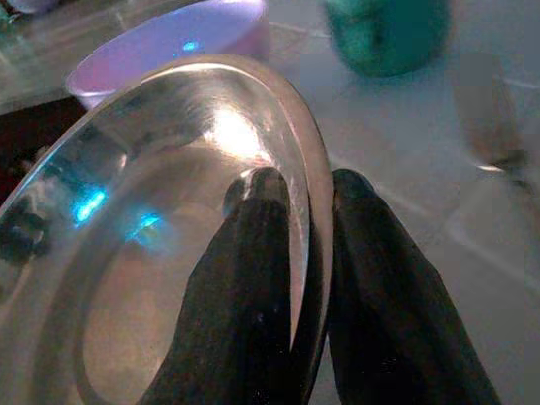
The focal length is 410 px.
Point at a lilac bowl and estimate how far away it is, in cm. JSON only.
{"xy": [159, 36], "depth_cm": 32.9}
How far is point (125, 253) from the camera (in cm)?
17.4
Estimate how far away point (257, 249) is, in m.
0.067
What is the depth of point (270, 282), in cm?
6.3
